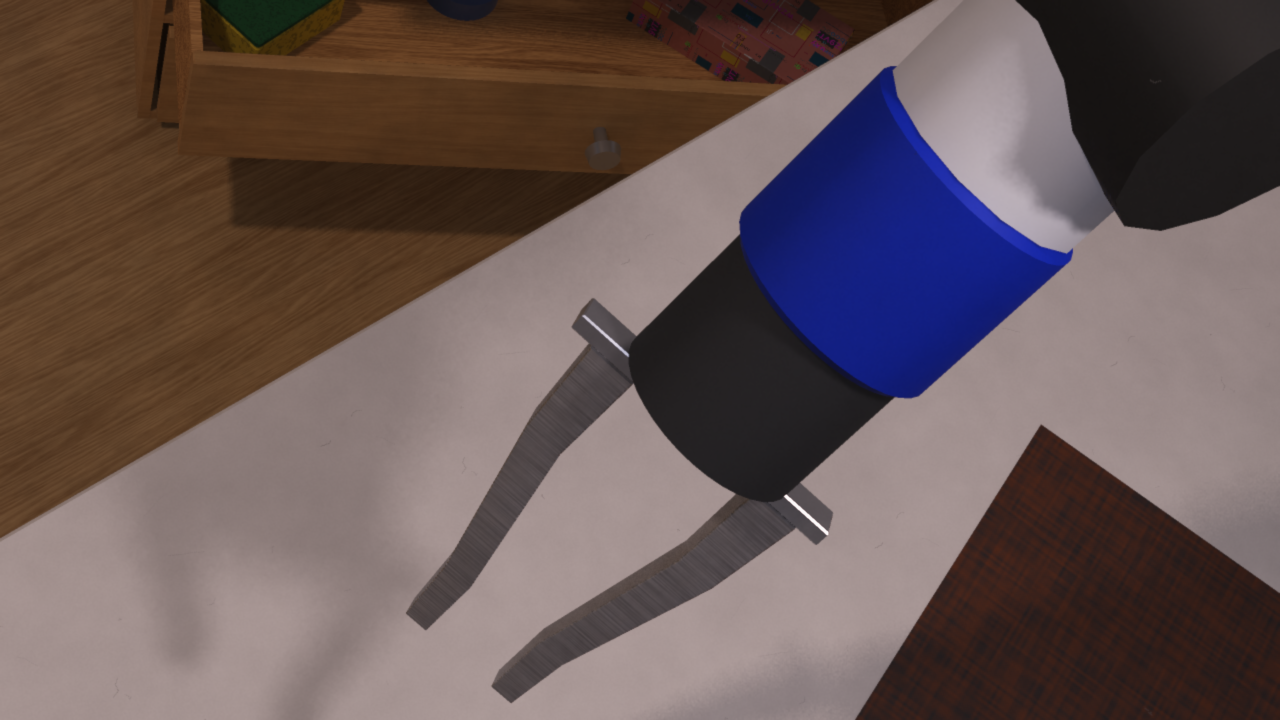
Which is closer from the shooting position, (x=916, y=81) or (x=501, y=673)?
(x=916, y=81)

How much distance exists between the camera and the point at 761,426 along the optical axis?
59.3 cm

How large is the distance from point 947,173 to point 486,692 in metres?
0.344

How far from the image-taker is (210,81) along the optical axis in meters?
1.477

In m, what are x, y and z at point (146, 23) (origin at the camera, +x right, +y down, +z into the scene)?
(-0.383, -0.261, 1.643)

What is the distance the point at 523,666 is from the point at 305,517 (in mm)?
184

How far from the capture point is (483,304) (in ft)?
2.964

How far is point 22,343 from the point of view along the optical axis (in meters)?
1.579

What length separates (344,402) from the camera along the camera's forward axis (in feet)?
2.821

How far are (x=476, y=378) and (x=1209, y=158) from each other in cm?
41.3

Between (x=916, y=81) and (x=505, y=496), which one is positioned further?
(x=505, y=496)

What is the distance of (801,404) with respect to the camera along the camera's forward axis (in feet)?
1.930

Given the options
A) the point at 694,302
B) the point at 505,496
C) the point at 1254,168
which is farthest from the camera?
the point at 505,496

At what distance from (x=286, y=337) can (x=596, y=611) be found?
40.34 inches

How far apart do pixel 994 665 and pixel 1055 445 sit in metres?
0.119

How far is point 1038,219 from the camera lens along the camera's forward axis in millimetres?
554

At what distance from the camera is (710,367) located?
59.2 centimetres

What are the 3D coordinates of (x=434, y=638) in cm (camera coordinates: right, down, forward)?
(-7.9, 10.8, 81.7)

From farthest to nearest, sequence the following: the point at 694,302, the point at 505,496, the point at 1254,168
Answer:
the point at 505,496 > the point at 694,302 > the point at 1254,168

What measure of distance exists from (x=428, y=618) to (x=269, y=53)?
0.990 m

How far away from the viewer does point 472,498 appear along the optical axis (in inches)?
33.60

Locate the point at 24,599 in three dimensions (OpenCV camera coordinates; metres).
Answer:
(-0.227, 0.088, 0.779)

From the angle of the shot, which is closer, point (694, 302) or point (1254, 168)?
point (1254, 168)
